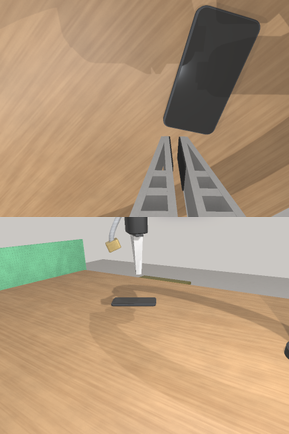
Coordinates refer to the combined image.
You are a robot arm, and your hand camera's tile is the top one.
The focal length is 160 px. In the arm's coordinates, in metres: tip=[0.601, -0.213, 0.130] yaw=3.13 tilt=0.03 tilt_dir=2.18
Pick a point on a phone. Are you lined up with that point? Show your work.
Phone: pixel (209, 68)
Going straight down, the gripper lands at: (163, 85)
Offset right in the picture ≈ 0.051 m
Offset up in the picture ≈ 0.025 m
Picture right, in the arm's axes = (cos(yaw), sin(yaw)) = (cos(3.13), sin(3.13)) = (-1.000, 0.012)
Picture up, in the arm's axes = (-sin(yaw), cos(yaw)) = (-0.012, -1.000)
Move = offset right × picture right + offset up × picture up = 0.051 × (-1.000, 0.012) + 0.025 × (-0.012, -1.000) = (-0.051, -0.024) m
Goal = tip + move = (0.601, -0.213) + (-0.051, -0.024) = (0.550, -0.237) m
Length of the move = √((-0.051)² + (-0.024)²) = 0.056 m
Lined up (within 0.02 m)? 0.056 ≥ 0.02, so no
